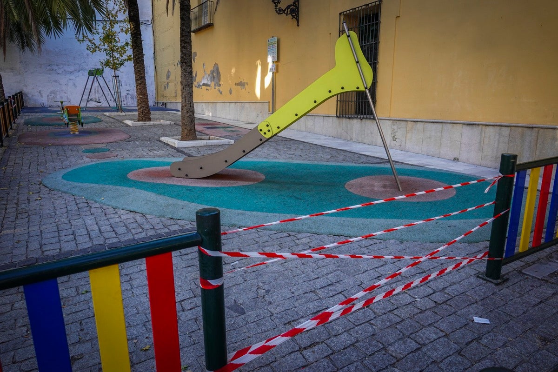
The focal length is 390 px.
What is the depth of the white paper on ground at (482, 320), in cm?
279.7
